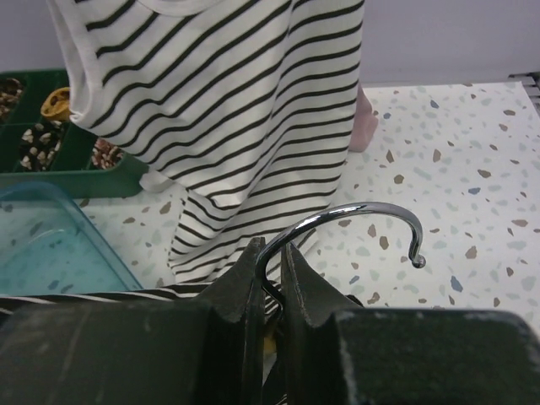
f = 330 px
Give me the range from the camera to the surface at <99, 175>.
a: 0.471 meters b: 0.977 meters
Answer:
a: 0.471 meters
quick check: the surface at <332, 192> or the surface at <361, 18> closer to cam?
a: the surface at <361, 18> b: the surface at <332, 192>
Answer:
a: the surface at <361, 18>
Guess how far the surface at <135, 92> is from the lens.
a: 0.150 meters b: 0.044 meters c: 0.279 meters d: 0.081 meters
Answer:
c: 0.279 meters
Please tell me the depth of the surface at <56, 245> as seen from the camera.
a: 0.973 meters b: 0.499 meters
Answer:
b: 0.499 meters
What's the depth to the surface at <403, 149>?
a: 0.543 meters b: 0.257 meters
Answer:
a: 0.543 meters
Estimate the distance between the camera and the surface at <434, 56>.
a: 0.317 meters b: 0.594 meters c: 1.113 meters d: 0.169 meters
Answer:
b: 0.594 meters
